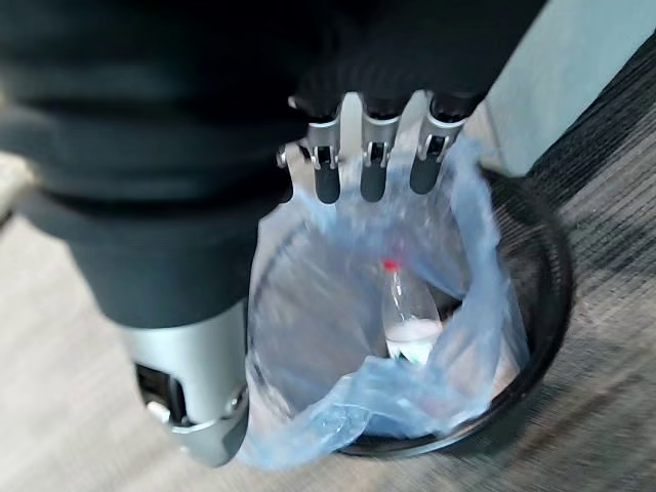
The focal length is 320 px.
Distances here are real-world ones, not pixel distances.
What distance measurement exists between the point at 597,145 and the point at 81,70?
613mm

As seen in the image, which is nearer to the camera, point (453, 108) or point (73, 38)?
point (73, 38)

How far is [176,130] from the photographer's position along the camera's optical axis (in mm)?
69

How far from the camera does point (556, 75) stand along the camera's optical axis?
313 mm

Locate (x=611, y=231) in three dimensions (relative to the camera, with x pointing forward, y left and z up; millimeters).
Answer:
(400, -369, 37)

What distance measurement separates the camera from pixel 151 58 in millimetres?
61

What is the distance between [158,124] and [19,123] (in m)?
0.029

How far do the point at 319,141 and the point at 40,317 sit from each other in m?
1.105

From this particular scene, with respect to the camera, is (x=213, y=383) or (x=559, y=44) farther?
(x=559, y=44)

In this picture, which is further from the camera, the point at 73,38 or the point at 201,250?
the point at 201,250

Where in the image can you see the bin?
(533,338)

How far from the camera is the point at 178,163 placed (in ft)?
0.241

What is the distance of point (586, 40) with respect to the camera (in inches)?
12.42

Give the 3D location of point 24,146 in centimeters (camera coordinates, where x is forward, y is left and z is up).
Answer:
(6.9, 6.2, 2.5)

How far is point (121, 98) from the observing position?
64 millimetres

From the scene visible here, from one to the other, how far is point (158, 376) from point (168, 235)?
0.228ft

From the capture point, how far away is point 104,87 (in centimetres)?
6.2

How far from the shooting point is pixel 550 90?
321 mm
